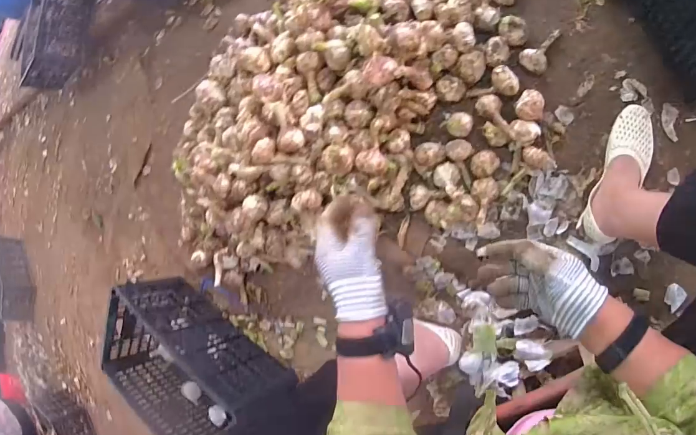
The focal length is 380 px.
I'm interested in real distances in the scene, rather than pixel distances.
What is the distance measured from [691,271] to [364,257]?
621mm

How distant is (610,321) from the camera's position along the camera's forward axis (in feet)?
0.973

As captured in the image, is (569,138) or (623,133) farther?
(569,138)

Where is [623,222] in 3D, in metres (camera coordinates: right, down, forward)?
(0.426, 0.019, 0.481)

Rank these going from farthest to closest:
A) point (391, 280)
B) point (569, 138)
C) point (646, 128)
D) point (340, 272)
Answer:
point (391, 280) → point (569, 138) → point (646, 128) → point (340, 272)

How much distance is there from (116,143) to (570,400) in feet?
4.429

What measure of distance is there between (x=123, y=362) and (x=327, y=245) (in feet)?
2.847

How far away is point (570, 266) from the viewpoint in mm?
329

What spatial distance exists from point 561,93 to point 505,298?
0.398m

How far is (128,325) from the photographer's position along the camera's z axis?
860mm

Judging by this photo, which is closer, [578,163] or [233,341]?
[578,163]

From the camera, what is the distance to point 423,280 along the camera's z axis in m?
0.689

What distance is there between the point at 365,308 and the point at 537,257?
0.599 feet

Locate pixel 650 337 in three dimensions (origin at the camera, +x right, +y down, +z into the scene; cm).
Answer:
(29.5, 12.9, 27.7)

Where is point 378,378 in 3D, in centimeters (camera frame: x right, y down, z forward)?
(3.0, 16.7, 36.9)

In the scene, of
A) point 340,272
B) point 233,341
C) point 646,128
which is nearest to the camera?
point 340,272

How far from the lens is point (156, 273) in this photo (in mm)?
1017

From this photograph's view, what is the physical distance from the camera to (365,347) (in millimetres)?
379

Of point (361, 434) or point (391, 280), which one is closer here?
point (361, 434)

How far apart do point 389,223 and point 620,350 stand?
1.550 feet

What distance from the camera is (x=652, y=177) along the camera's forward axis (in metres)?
0.525

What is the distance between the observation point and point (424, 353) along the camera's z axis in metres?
0.602

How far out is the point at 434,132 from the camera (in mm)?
671
